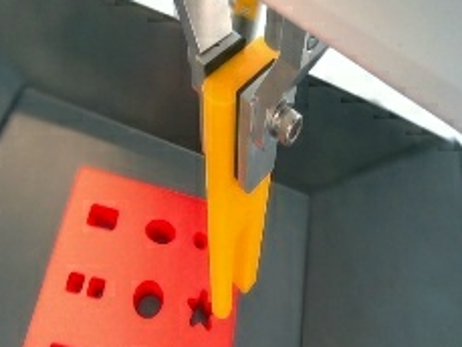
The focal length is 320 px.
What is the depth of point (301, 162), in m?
0.50
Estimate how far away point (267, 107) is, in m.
0.12
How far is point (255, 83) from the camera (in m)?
0.12
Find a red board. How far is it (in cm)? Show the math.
Pixel: (124, 337)
Edges: (43, 290), (233, 328)
Apparent size = √((233 - 43)² + (328 - 290)²) = 194 px
True size ≈ 22.5 cm
Depth = focal length × true size / apparent size = 320 × 22.5 / 194 = 37.1 cm
